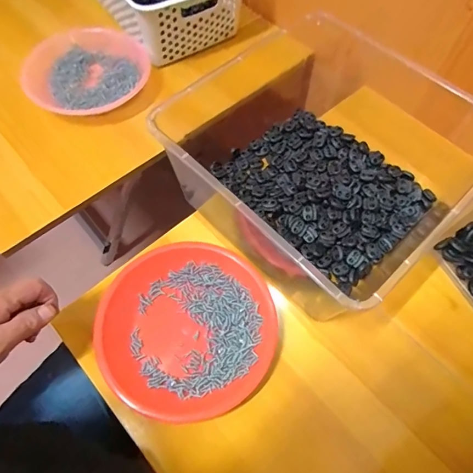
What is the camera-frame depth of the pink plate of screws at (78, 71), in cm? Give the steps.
Edges: (20, 71), (150, 71)
True span across the line of sight ≈ 20.7 cm
Span in the image = 150 - 20 = 130 px
Focal length ≈ 380 px
Depth = focal length × true span / span in the image = 380 × 20.7 / 130 = 60.5 cm
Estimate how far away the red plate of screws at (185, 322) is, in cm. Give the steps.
Edges: (93, 333), (279, 333)
True span across the line of sight ≈ 21.2 cm
Span in the image = 279 - 93 = 186 px
Depth = focal length × true span / span in the image = 380 × 21.2 / 186 = 43.3 cm
